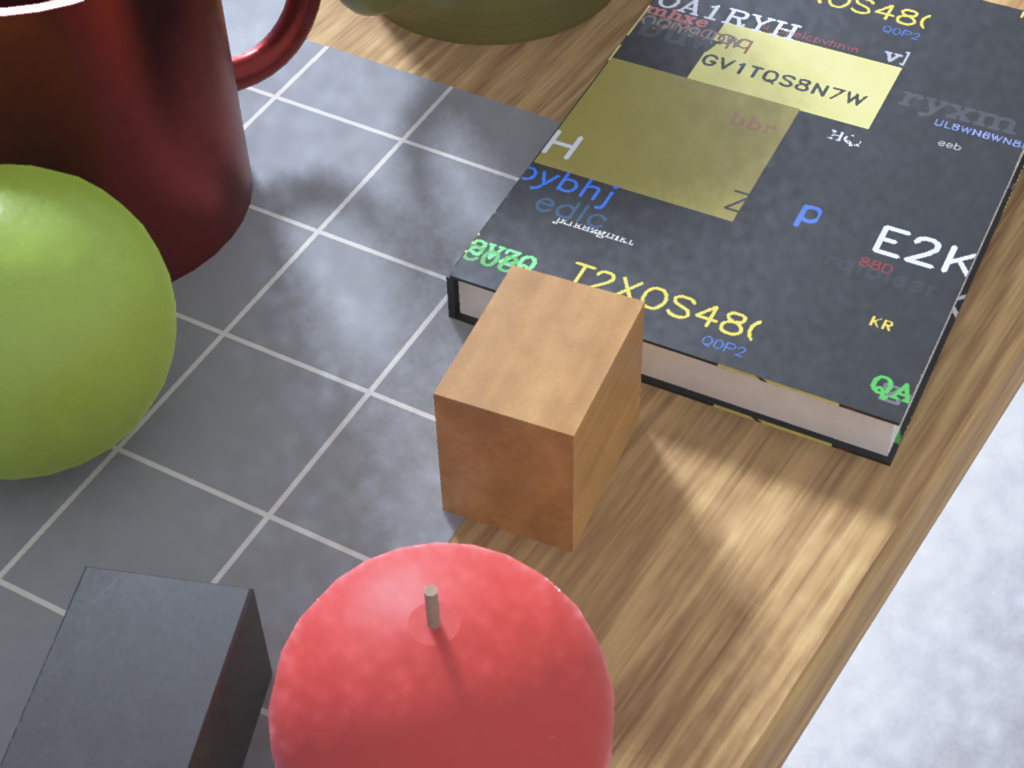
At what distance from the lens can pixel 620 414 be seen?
15.86 inches

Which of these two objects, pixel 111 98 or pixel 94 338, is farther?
pixel 111 98

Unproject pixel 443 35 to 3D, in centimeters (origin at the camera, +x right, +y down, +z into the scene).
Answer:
(-2.2, -11.0, 53.3)

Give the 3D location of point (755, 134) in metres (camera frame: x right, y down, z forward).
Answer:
(0.069, -0.070, 0.475)

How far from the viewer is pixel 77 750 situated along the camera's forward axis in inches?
12.78

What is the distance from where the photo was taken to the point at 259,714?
1.204 feet

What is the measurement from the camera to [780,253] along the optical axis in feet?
1.448

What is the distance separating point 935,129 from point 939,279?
0.062 meters

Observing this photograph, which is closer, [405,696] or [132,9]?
[405,696]

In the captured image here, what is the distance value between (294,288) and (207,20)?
75 millimetres

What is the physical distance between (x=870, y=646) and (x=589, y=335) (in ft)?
2.858

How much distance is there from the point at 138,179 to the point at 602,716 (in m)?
0.199

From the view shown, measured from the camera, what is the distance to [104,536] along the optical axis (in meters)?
0.402

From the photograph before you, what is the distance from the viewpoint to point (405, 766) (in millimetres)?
298

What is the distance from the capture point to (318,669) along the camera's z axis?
31.0 cm

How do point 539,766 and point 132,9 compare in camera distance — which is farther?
point 132,9

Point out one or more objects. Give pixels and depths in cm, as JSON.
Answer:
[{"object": "block", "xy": [539, 406], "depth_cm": 37.2}]

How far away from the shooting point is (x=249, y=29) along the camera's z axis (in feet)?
1.754
